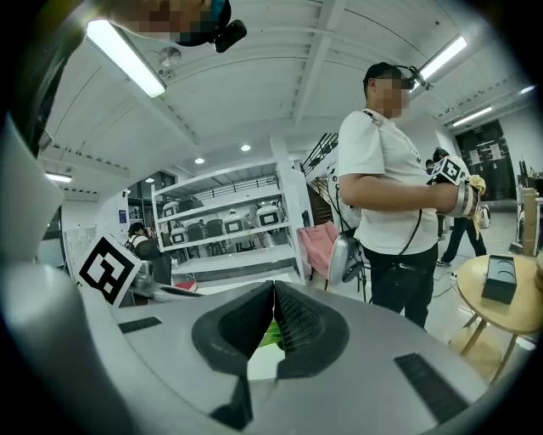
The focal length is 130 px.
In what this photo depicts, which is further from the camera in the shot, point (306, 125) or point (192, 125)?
point (306, 125)

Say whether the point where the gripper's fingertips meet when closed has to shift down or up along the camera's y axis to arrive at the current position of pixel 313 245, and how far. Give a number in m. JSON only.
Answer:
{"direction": "down", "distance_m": 0.353}

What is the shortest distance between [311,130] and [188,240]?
2.954 metres

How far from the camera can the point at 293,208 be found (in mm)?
2018

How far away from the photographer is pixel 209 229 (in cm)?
178.9

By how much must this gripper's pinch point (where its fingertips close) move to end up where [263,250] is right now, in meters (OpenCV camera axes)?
(-0.167, 0.471, 2.009)

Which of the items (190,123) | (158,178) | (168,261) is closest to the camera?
(168,261)

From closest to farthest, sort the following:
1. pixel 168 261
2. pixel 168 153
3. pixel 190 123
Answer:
1. pixel 168 261
2. pixel 190 123
3. pixel 168 153

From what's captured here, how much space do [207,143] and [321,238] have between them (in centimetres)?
269.5

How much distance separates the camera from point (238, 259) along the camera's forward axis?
183.4cm

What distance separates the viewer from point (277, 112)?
1905 millimetres

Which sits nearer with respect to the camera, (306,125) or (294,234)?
(294,234)

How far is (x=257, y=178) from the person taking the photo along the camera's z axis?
2.284m

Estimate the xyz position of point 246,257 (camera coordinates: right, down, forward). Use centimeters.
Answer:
(-41.2, 58.5, 186.7)

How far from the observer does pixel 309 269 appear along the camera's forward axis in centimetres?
209.0

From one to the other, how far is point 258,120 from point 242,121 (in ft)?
0.979

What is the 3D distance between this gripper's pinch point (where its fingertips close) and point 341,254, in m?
0.761

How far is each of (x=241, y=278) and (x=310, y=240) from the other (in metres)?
1.388

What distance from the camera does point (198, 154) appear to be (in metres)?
2.156

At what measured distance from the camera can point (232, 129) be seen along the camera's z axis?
207.7 cm

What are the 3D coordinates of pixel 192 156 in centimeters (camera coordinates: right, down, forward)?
(-163.2, -124.6, 217.0)

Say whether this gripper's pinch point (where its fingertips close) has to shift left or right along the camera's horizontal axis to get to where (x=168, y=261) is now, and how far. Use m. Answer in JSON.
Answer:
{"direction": "left", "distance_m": 0.885}

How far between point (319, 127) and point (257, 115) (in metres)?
1.233

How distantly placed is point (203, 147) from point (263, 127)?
1208 mm

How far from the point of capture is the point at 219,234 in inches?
70.67

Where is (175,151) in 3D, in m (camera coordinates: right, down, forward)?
(-1.990, -1.361, 2.042)

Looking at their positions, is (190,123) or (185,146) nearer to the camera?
(190,123)
